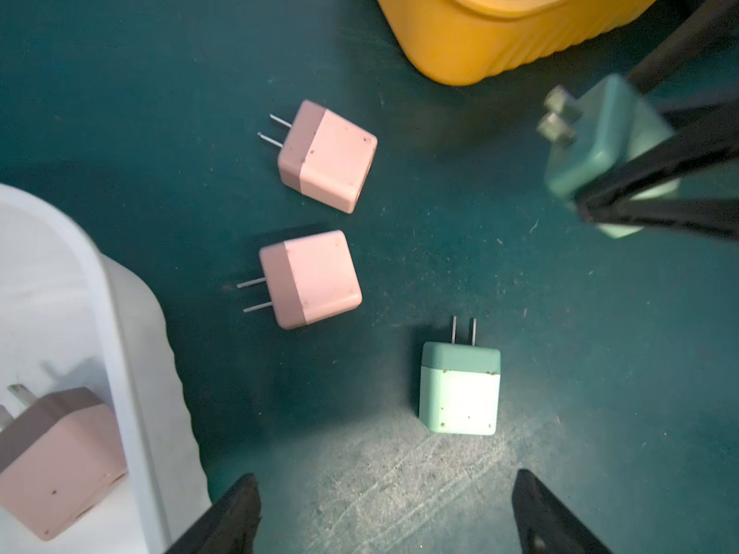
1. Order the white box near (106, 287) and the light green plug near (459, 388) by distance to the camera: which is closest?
The white box sits closer.
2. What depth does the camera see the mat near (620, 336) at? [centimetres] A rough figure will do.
20 centimetres.
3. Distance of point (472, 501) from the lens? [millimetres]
It's about 176 millimetres away.
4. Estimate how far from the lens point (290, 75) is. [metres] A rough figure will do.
It's about 0.20 metres away.
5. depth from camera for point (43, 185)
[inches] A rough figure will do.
Looks like 7 inches.
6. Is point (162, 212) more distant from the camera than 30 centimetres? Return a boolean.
false
